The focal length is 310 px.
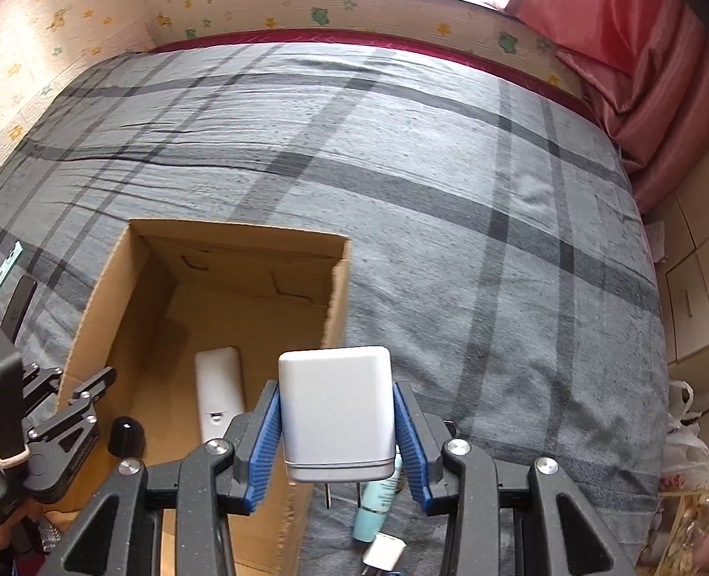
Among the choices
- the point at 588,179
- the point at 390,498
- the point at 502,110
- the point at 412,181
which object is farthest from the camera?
the point at 502,110

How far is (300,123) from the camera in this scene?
47.9 centimetres

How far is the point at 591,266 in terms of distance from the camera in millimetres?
361

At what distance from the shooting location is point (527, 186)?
1.409 feet

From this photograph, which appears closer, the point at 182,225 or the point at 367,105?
the point at 182,225

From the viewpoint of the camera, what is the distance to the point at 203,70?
2.033 feet

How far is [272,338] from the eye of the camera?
0.30 metres

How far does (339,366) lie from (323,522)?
8.51 inches

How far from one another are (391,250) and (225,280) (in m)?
0.19

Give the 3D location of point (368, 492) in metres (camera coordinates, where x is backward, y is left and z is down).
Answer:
(-0.220, -0.014, 0.173)

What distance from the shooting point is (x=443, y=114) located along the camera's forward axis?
50.9cm

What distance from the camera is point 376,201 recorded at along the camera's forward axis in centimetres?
39.2

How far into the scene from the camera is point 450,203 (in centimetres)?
39.5

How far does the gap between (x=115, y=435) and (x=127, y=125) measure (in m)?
0.71

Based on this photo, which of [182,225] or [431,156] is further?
[431,156]

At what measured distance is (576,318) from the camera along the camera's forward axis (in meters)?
0.32

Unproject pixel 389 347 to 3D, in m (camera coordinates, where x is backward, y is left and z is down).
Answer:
(-0.298, -0.035, 0.058)

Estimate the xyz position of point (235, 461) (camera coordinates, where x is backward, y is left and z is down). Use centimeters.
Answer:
(-6.6, 3.0, 4.4)

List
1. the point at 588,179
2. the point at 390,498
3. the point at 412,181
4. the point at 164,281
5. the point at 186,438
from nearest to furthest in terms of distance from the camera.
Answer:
the point at 390,498
the point at 186,438
the point at 164,281
the point at 412,181
the point at 588,179

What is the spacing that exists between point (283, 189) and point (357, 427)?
36.7 centimetres

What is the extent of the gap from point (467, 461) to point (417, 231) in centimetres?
33.0

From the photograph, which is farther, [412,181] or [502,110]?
[502,110]

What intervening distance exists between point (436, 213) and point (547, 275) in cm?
17.0
